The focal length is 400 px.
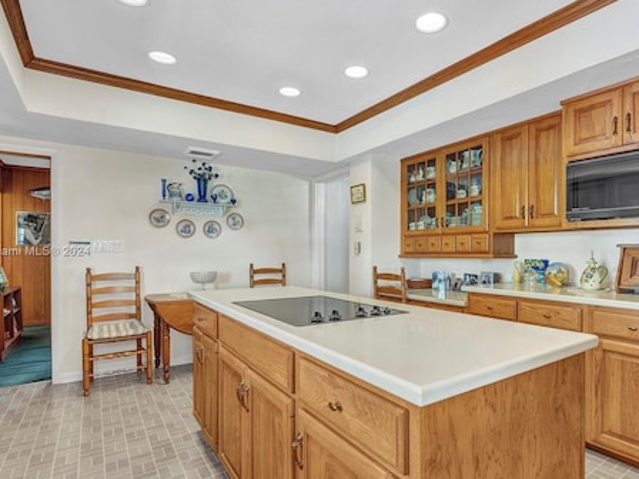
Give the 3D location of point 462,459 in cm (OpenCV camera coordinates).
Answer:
(32, 49, 84)

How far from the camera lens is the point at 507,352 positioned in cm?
98

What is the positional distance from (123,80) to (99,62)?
28 cm

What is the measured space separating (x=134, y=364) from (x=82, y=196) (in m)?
1.63

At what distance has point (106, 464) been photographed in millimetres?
2300

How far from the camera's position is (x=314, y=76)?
2.87 metres

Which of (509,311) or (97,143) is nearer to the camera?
(509,311)

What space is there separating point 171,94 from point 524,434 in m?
3.25

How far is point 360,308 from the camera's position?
178 cm

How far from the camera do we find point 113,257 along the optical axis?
397cm

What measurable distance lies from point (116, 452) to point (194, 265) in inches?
82.8

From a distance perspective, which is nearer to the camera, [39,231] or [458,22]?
[458,22]

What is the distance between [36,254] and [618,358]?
714cm

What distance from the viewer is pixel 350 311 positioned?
171 cm

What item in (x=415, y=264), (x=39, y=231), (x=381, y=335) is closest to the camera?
(x=381, y=335)

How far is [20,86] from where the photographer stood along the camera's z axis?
2.69 meters

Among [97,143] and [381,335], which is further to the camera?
[97,143]

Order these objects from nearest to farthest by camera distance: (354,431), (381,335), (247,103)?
(354,431) < (381,335) < (247,103)

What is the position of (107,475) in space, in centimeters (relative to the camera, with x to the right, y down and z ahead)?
(-109, 123, 218)

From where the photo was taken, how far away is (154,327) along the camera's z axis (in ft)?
13.3

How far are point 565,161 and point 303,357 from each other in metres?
2.14

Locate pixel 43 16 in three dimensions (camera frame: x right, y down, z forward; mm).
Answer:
(-1397, -1140, 2273)

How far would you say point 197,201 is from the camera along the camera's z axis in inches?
163
